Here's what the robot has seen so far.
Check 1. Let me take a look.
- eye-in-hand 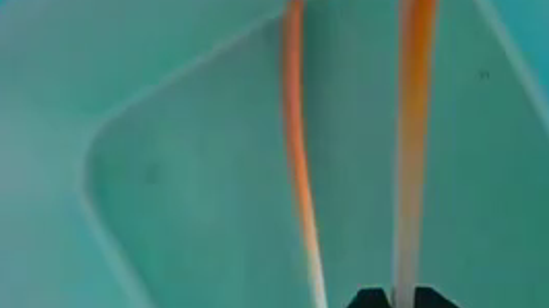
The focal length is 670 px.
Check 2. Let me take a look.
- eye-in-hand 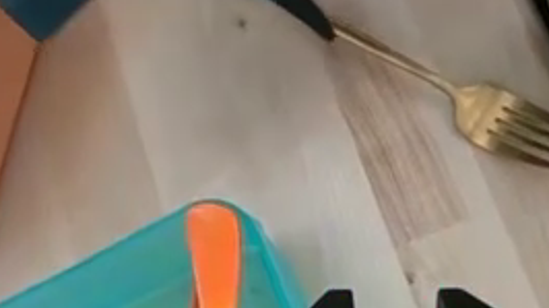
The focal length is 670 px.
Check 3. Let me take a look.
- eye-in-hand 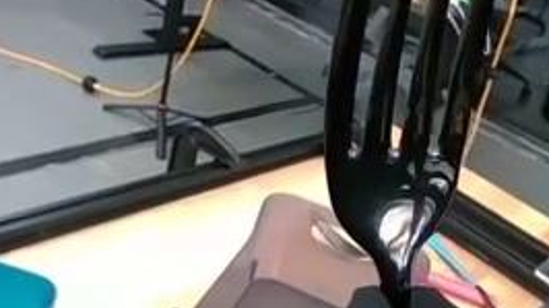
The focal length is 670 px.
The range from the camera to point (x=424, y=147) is 11 centimeters.
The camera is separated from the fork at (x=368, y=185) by 10 centimeters.
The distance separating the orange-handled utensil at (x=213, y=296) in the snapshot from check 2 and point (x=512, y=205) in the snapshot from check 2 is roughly 13 centimeters.
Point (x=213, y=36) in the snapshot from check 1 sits 17 centimeters from the camera.
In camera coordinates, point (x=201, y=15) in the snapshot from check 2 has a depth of 33 centimeters.
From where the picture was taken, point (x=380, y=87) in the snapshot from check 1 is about 16 centimeters away.
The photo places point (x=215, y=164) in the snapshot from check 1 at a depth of 17 centimeters.
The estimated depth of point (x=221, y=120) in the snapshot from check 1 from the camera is 17 centimeters.
